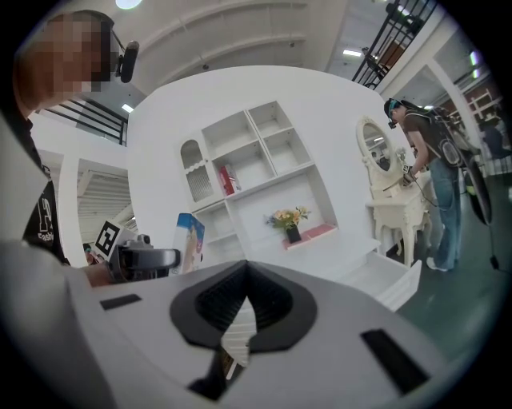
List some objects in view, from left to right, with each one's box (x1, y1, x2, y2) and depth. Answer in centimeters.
white cabinet: [177, 133, 223, 211], 87.4 cm
red and white box: [219, 165, 242, 196], 92.5 cm
flower arrangement in black vase: [266, 206, 310, 244], 77.1 cm

